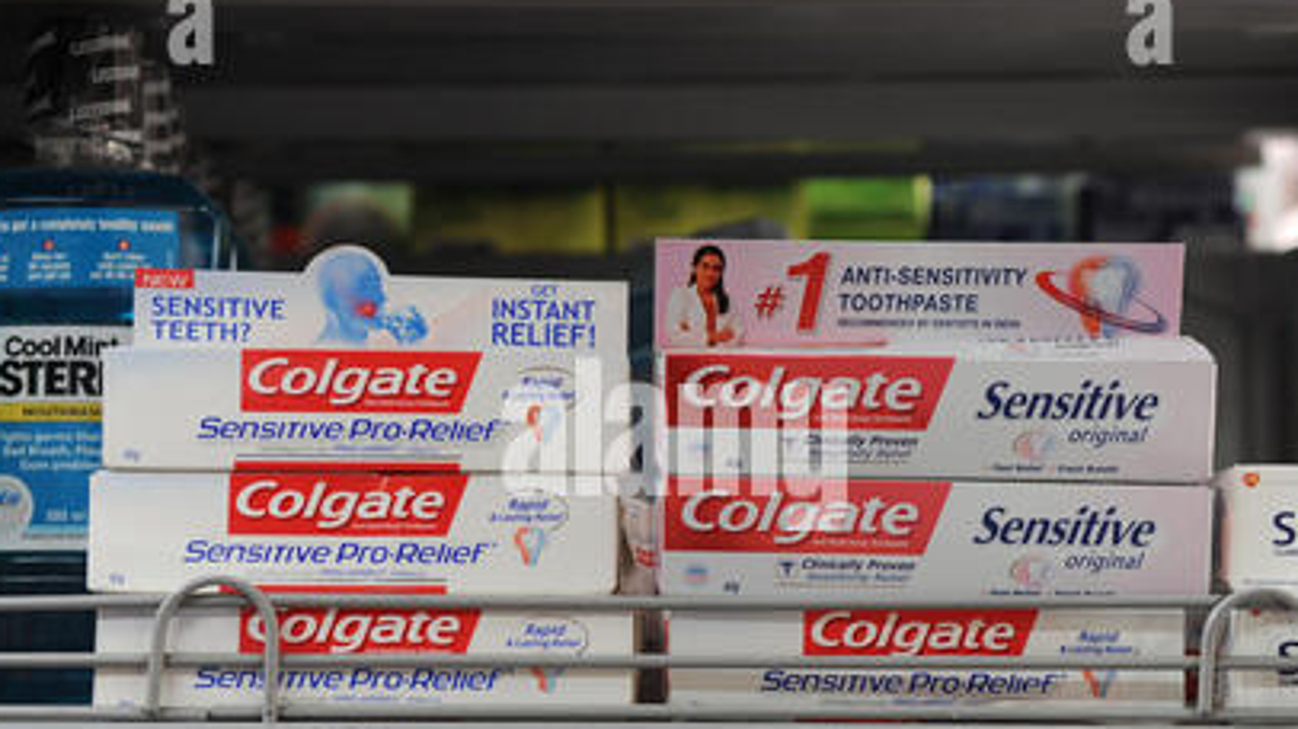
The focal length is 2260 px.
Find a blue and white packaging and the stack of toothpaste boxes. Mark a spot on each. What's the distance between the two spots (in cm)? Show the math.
Blue and white packaging: at (369, 634), depth: about 77.5 cm
Stack of toothpaste boxes: at (931, 465), depth: about 78.4 cm
Gap across the image: about 20.3 cm
Depth gap = 78.4 - 77.5 = 0.9 cm
Straight-line distance = sqrt(gap across the image^2 + depth gap^2) = sqrt(20.3^2 + 0.9^2) = 20.3 cm
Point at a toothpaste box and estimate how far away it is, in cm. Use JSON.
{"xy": [947, 410], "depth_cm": 78.1}
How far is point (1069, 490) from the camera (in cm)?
78.1
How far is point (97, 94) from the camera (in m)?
0.930
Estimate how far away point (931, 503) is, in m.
0.780
